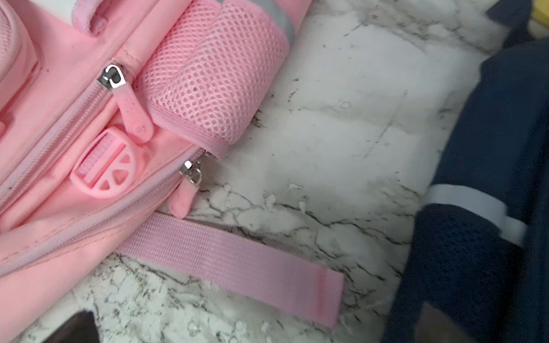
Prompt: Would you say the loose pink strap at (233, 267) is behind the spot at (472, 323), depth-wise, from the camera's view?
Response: yep

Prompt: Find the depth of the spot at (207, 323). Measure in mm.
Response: I'd estimate 183 mm.

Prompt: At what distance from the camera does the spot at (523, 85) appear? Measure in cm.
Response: 18.0 cm, roughly.

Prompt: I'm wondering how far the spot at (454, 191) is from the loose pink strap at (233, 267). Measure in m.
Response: That's roughly 0.119 m.

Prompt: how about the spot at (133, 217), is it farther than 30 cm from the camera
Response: nope

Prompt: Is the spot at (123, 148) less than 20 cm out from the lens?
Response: yep

